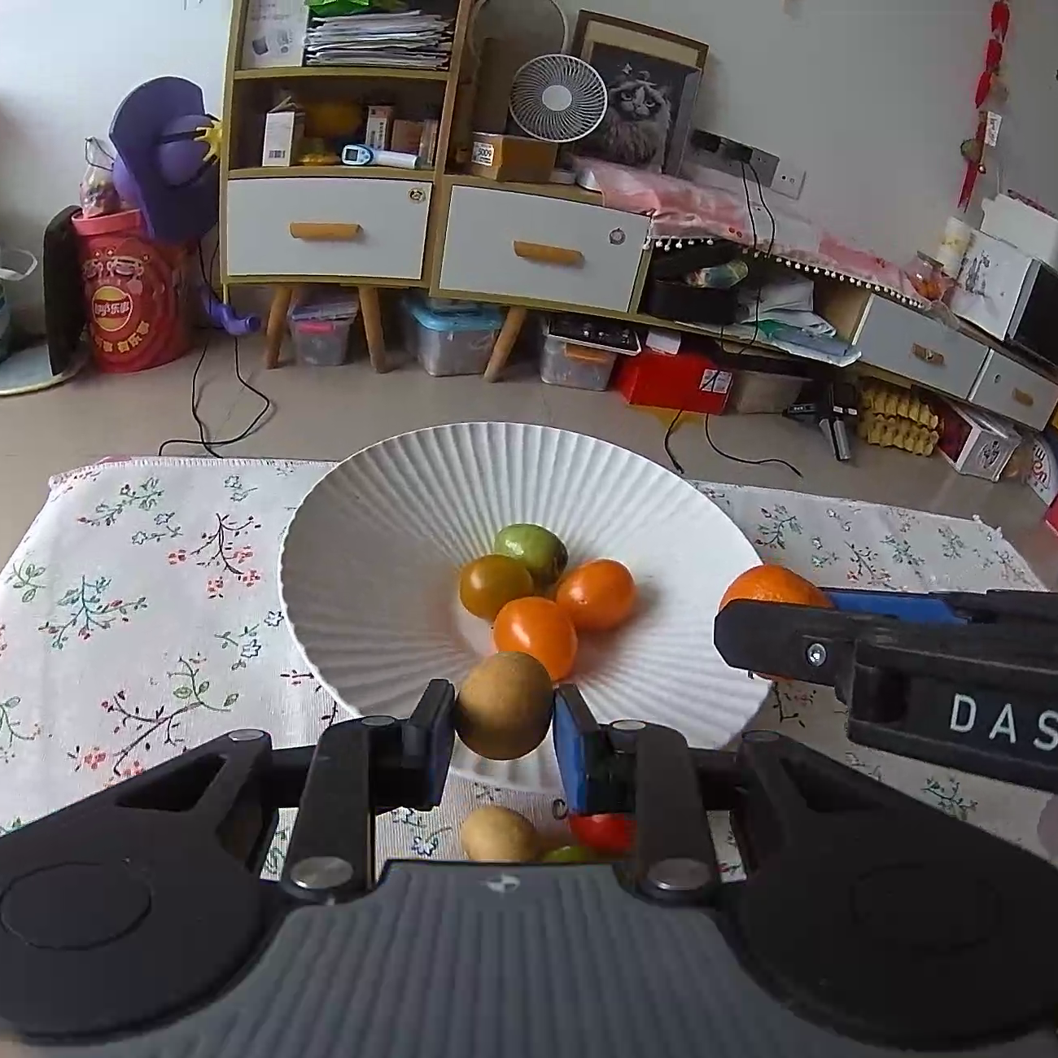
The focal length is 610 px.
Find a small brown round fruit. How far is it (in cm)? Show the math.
Location: (503, 706)
Edges: (502, 761), (508, 651)
Span in pixels = sqrt((508 - 502)**2 + (761 - 651)**2) = 110 px
Real span ~ 2.7 cm
Distance = focal length * real span / span in pixels = 610 * 2.7 / 110 = 15.0 cm
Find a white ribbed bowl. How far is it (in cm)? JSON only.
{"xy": [373, 553], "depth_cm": 25.3}
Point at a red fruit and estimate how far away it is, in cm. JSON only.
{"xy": [602, 830], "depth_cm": 17.8}
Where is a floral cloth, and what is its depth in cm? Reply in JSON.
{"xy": [113, 618], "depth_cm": 23.1}
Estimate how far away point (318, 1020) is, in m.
0.038
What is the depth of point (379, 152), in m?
0.835
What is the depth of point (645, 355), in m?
1.106
